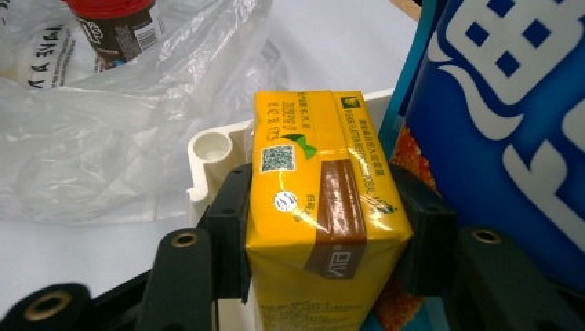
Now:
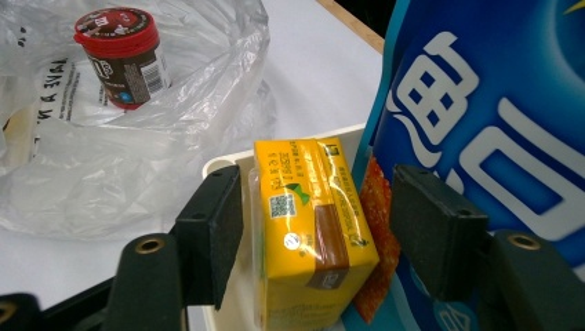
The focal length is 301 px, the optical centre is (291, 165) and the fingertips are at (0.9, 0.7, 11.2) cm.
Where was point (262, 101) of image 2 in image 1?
[271, 68]
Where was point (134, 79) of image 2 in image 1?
[128, 44]
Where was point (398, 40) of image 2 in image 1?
out of view
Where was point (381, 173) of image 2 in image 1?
[417, 149]
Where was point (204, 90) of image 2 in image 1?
[191, 45]
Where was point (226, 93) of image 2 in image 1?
[217, 48]
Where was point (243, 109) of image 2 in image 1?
[245, 74]
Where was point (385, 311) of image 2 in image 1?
[416, 328]
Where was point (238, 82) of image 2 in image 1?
[232, 34]
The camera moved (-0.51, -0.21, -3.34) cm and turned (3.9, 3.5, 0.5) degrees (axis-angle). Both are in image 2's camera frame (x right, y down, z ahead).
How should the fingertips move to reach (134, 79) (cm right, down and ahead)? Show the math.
Match in image 1: (128, 44)
Lens distortion: small
Without the rotation = (128, 44) rotated by (-3.9, -3.5, -0.5) degrees = (107, 65)
Disparity in x = 107 - 134 = -27 px
Pixels from centre = 107 - 291 = -184 px
Depth = (focal length * move right - pixels from centre * move ahead) / disparity = (301 * (-0.51) - (-184) * (-3.34)) / (-27) = (-153.51 - 614.56) / (-27) = -768.07 / (-27) = 28.4 cm
Right of the camera = (x - centre x) * depth / focal length = (134 - 291) * 28.4 / 301 = -14.8 cm
Down from the camera = (y - centre y) * depth / focal length = (79 - 165) * 28.4 / 301 = -8.1 cm
From the fingertips = (right, down, depth) - fingertips = (-14.8, -8.1, 28.4) - (0.9, 0.7, 11.2) = (-15.7, -8.8, 17.2) cm
Between the fingers? no
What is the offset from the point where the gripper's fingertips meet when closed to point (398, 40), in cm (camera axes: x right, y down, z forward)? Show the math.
Match in image 1: out of view, so can't triangulate
Estimated depth: about 12.0 cm
Right of the camera = (x - centre x) * depth / focal length = (398 - 291) * 12.0 / 301 = 4.3 cm
Down from the camera = (y - centre y) * depth / focal length = (40 - 165) * 12.0 / 301 = -5.0 cm
From the fingertips = (right, down, depth) - fingertips = (4.3, -5.0, 12.0) - (0.9, 0.7, 11.2) = (3.4, -5.7, 0.8) cm
Between the fingers? no
